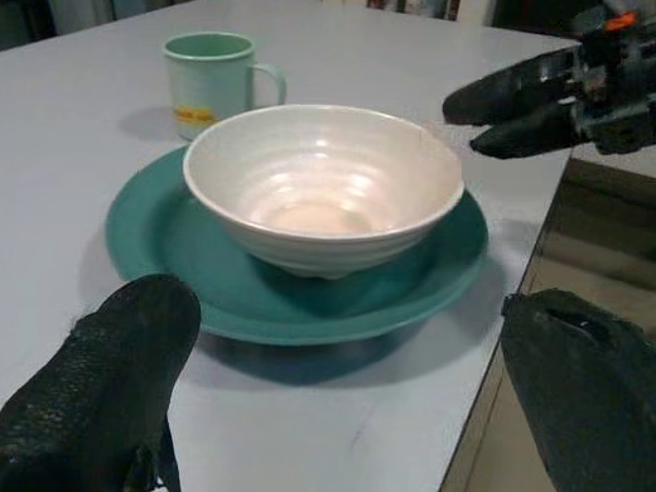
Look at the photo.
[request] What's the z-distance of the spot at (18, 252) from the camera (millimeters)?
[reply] 306 millimeters
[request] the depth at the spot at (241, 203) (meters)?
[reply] 0.314 meters
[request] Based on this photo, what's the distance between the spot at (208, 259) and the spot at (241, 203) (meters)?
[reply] 0.041 meters
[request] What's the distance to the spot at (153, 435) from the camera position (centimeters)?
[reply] 7.8 centimeters
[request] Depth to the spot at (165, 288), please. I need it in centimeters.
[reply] 9.1 centimeters
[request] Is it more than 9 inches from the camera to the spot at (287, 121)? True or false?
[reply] true
